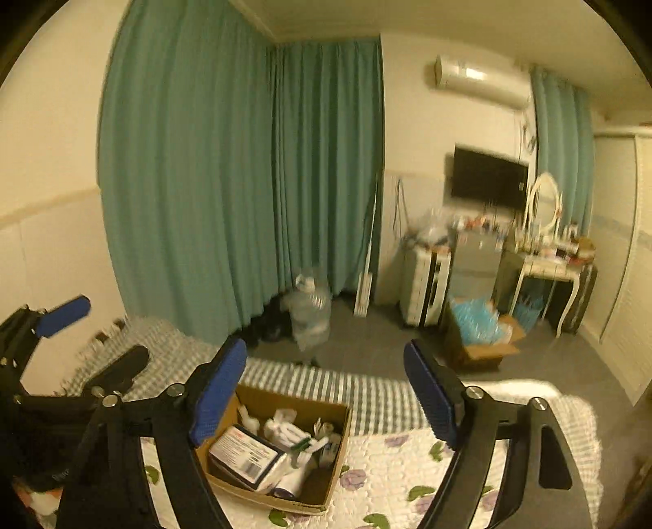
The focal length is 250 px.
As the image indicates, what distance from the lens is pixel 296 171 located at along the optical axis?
2015 mm

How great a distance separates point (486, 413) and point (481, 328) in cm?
158.2

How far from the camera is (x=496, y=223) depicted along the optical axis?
1.74m

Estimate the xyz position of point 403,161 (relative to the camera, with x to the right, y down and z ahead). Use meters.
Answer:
(0.616, -0.889, 1.802)

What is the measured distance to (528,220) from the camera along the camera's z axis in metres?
1.60

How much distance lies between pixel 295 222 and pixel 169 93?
60.26 inches

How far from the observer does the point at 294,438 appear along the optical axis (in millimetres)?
333

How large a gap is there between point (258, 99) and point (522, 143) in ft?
7.22

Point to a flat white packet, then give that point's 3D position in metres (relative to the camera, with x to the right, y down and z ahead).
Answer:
(249, 450), at (-0.118, 0.273, 0.304)

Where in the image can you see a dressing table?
[546,265]

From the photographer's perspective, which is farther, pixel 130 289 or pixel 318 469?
pixel 130 289

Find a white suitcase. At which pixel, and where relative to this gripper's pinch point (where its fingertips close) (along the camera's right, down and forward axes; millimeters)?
(424, 285), offset (698, 53, 1571)

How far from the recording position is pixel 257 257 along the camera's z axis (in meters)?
1.90

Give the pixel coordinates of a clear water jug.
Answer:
(310, 318)

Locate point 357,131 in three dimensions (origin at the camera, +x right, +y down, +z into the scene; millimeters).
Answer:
(252, -1151, 1811)

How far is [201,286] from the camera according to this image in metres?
1.26

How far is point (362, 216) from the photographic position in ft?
6.82

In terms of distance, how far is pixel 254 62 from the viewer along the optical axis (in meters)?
1.33

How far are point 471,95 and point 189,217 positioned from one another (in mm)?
2223

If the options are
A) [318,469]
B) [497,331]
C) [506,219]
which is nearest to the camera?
[318,469]

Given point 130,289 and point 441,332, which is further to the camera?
point 441,332
